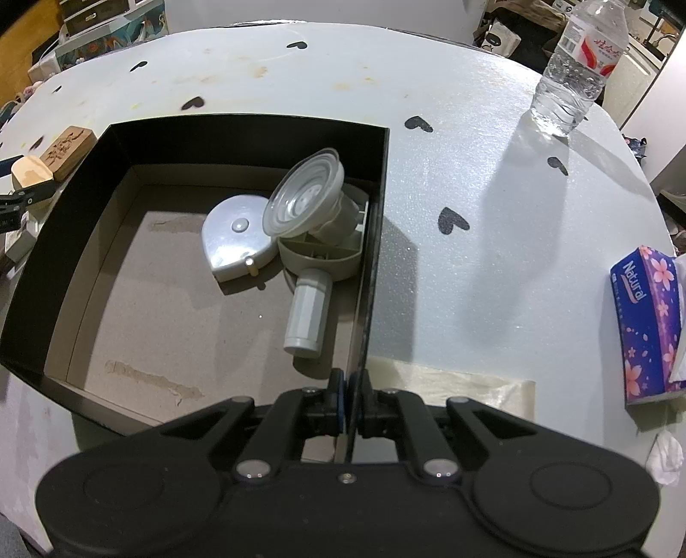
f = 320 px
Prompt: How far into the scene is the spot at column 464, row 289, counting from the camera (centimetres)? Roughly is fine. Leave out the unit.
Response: 20

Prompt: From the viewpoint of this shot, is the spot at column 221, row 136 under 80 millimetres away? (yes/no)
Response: No

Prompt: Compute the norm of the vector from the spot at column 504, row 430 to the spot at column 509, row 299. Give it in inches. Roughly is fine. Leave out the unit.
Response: 6

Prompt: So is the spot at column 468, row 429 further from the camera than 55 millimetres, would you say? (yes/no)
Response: Yes

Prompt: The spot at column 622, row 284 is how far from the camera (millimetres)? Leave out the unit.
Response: 197

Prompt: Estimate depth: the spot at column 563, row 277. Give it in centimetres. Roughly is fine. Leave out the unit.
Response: 22

